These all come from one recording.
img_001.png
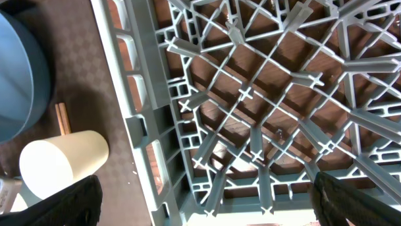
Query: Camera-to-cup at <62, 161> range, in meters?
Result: 0.240 m
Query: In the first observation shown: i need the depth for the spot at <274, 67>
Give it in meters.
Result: 0.247 m
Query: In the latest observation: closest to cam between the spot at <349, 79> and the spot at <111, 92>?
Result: the spot at <349, 79>
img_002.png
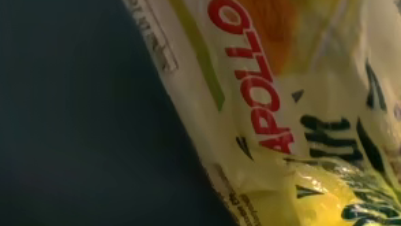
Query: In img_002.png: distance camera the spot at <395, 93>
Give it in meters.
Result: 0.066 m
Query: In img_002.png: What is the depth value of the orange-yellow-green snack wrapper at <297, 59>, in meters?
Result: 0.072 m
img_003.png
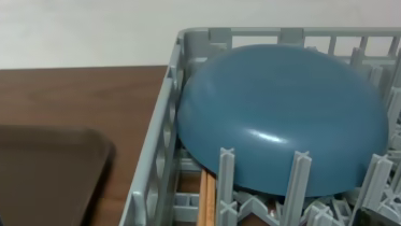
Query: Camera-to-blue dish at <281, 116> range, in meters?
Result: 0.283 m
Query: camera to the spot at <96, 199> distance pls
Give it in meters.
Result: 0.333 m
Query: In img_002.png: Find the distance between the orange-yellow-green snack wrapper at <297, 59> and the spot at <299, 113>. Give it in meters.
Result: 0.009 m
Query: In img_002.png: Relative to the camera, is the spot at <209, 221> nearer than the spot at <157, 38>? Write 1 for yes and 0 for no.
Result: 0
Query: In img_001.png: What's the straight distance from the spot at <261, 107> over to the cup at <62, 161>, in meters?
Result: 0.239 m
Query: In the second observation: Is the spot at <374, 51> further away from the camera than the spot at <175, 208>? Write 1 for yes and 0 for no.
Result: 0
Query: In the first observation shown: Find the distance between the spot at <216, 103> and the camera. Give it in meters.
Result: 0.254 m
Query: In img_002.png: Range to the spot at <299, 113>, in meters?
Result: 0.074 m
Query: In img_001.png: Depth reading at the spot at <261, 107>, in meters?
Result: 0.260 m
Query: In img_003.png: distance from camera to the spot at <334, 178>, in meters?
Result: 0.274 m
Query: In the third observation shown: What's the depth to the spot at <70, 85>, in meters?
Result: 0.542 m
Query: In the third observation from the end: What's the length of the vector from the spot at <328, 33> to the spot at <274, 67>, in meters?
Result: 0.061 m
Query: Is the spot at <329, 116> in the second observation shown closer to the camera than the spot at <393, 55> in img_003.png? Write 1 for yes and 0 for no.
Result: 1
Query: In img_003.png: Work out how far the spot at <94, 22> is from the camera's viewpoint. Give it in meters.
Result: 0.560 m
